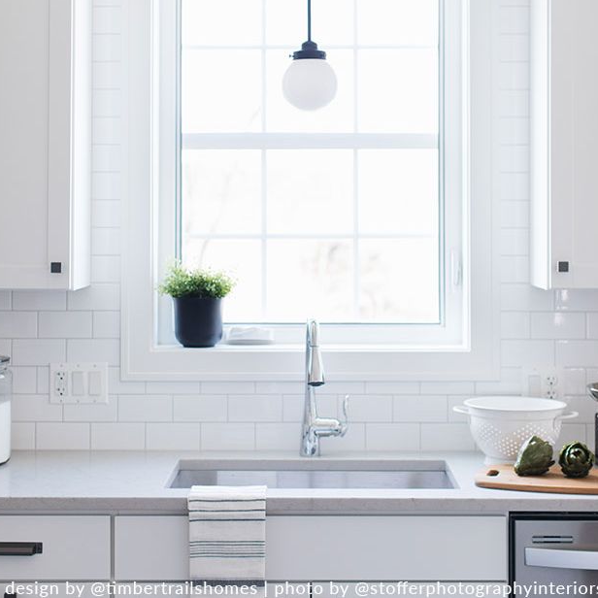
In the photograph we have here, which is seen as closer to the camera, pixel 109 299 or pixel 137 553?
pixel 137 553

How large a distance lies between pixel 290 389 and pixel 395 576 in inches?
31.0

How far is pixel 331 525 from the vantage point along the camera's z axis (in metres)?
2.38

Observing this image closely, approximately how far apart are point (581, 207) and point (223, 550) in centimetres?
141

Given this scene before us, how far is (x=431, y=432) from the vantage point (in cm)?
298

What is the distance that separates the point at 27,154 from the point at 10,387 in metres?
0.72

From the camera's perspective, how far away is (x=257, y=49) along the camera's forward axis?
125 inches

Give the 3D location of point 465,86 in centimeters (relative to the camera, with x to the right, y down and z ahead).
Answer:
(54, -69, 301)

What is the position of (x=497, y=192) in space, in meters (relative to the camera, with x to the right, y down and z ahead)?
(0.64, -0.34, 2.97)

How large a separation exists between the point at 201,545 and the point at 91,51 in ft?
5.31

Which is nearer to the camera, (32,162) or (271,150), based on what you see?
(32,162)

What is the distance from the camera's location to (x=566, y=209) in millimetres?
2695

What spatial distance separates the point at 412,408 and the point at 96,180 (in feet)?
4.14

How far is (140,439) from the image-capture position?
9.79 ft

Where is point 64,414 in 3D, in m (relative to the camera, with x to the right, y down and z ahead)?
(-0.76, 0.37, 2.99)

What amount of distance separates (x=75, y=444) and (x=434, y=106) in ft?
5.42

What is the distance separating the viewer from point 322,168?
3182 mm

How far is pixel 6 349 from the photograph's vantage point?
299 centimetres

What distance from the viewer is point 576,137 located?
2.68 meters

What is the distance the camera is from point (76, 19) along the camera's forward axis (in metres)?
2.71

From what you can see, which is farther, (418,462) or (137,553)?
(418,462)
